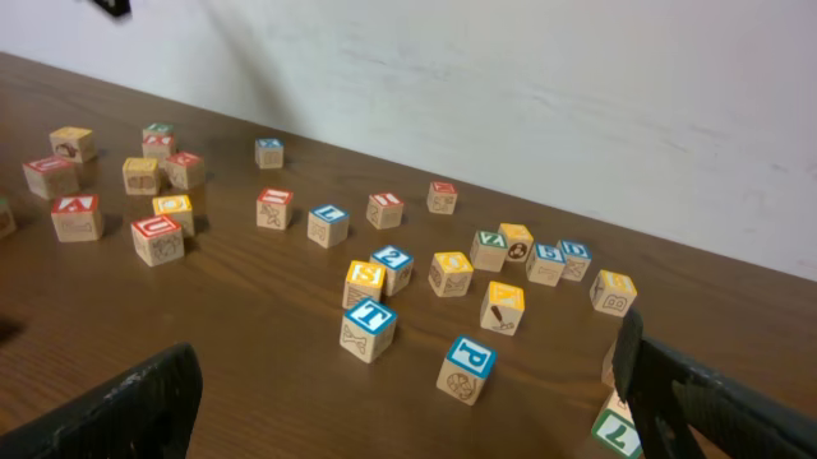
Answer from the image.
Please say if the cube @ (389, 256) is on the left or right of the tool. left
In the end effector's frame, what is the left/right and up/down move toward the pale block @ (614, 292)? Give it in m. right: 0.203, down: 0.154
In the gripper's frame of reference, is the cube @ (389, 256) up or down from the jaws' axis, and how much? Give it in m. down: 0.107
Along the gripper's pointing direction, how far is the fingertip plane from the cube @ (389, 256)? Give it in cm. 25.6
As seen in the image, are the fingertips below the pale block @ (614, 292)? yes
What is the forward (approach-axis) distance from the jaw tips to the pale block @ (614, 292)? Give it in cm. 27.0
